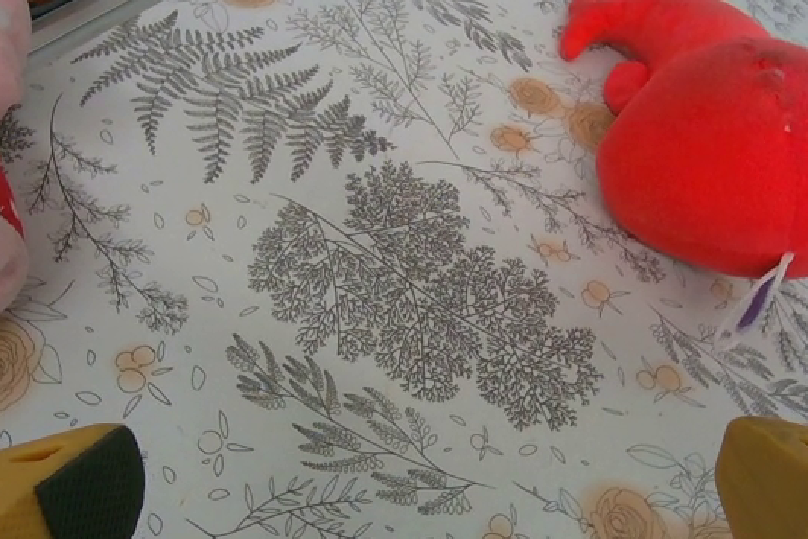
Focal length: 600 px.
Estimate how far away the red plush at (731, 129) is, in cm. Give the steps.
Real span ≈ 10.1 cm
Endpoints: (665, 252), (781, 39)
Span in the image = √((781 - 665)² + (252 - 39)²) = 243 px
Depth = focal length · real span / span in the image = 600 · 10.1 / 243 = 24.9 cm
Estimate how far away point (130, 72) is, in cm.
29.0
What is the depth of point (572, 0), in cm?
38.0
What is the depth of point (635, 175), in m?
0.262
